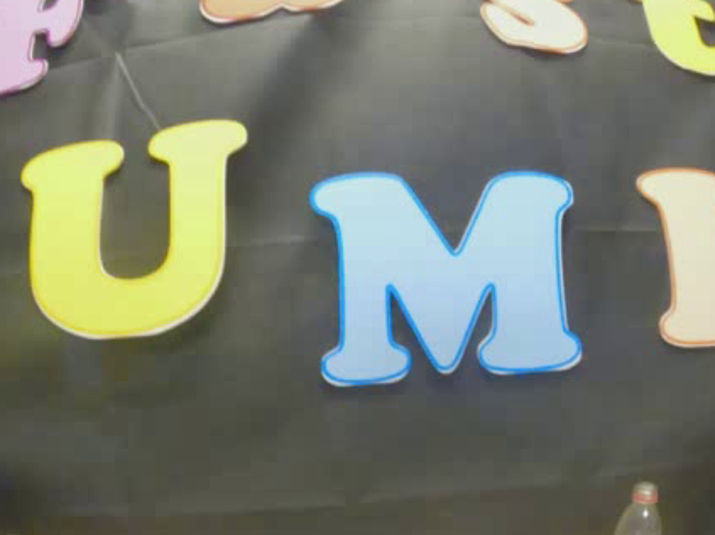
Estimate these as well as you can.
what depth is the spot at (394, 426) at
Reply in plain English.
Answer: Around 0.715 m.
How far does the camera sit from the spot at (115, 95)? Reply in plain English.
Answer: The camera is 0.788 m from the spot at (115, 95).
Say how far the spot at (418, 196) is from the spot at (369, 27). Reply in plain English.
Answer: About 0.347 m apart.
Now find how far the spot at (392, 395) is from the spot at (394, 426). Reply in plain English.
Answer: Somewhere around 0.049 m.
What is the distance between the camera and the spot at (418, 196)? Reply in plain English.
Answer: Roughly 0.778 m.
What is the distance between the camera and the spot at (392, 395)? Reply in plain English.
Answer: Roughly 0.721 m from the viewpoint.
